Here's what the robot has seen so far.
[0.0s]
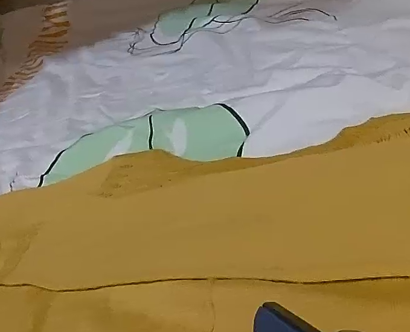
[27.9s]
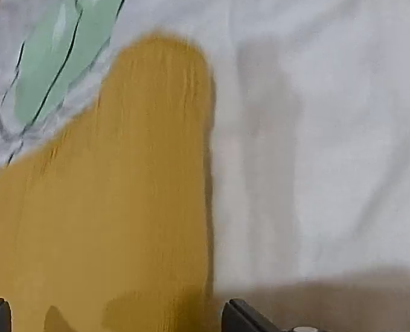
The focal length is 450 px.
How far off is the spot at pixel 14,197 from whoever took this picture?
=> 26.8cm
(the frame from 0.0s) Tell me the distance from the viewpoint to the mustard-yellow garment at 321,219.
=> 25.5cm
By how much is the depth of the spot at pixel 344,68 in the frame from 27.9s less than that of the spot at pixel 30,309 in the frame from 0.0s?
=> 8.2cm
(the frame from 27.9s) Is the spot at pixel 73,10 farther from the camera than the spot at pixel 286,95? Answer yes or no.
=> Yes
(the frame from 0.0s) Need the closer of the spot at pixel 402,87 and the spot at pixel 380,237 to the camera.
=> The spot at pixel 380,237
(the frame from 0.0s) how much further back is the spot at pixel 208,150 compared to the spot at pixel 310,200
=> 11.1cm
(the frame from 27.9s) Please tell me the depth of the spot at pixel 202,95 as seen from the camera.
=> 21.4cm
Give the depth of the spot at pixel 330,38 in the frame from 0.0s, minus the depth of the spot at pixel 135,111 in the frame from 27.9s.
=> 27.9cm
